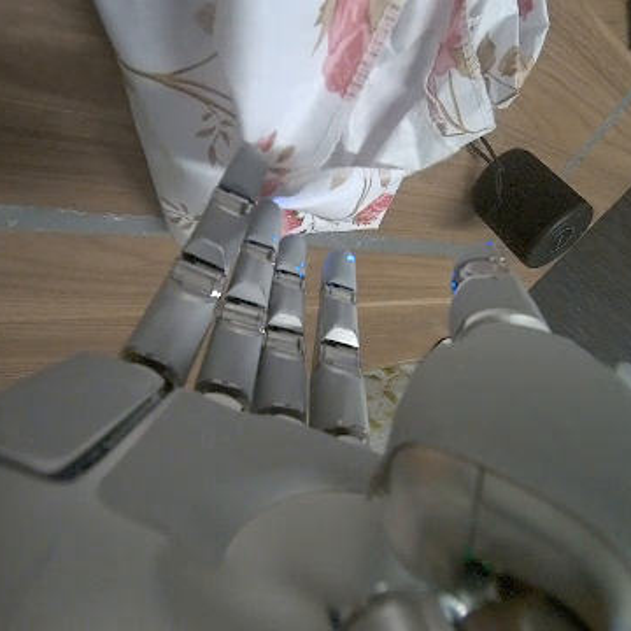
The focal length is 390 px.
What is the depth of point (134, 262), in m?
0.32
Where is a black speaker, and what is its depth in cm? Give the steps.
Location: (535, 207)
Endpoints: (485, 169), (571, 247)
Size in pixels = √((571 − 485)² + (247 − 169)²) = 116 px
Physical size ≈ 12.0 cm
Depth = focal length × physical size / size in pixels = 390 × 12.0 / 116 = 40.3 cm
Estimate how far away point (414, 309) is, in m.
0.60
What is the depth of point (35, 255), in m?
0.28
